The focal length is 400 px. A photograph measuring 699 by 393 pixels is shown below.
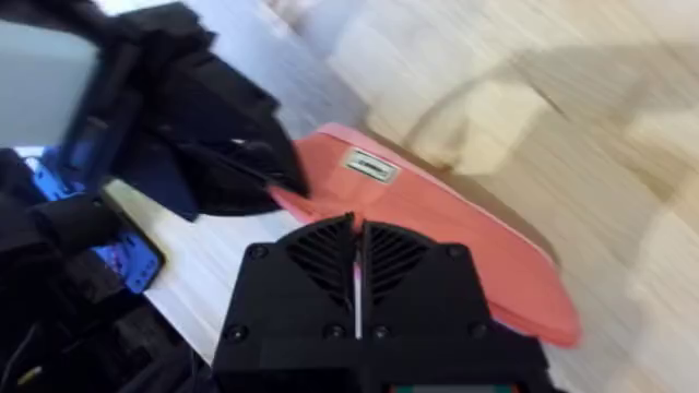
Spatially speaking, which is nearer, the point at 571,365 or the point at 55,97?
the point at 55,97

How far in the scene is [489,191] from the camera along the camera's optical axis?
30.5cm

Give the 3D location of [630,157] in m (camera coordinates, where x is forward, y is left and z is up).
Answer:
(0.266, -0.184, 0.022)

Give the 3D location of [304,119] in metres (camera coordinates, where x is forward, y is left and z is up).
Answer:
(0.349, 0.044, 0.062)

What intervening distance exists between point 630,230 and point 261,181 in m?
0.252

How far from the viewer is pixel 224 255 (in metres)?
0.422

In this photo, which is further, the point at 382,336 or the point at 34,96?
the point at 34,96

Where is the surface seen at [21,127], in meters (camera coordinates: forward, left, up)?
(0.178, 0.148, 0.028)

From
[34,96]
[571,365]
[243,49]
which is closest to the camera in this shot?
[34,96]

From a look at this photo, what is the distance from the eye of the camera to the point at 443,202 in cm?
26.6

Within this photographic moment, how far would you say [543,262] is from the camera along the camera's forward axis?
26.9cm

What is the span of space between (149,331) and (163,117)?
6.545 feet

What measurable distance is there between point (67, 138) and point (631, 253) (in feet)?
1.160

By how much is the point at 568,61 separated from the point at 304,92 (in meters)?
0.201

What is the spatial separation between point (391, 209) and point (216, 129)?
0.114 meters

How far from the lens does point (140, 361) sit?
1.870 metres

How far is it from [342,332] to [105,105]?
0.162 meters

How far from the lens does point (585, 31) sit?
0.259m

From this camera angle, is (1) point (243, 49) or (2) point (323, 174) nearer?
(2) point (323, 174)

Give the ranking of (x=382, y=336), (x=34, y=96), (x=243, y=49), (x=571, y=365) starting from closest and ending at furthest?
1. (x=382, y=336)
2. (x=34, y=96)
3. (x=571, y=365)
4. (x=243, y=49)

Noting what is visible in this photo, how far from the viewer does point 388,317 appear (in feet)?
0.382

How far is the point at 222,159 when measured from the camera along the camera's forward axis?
0.229 metres

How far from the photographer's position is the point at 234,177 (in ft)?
0.784
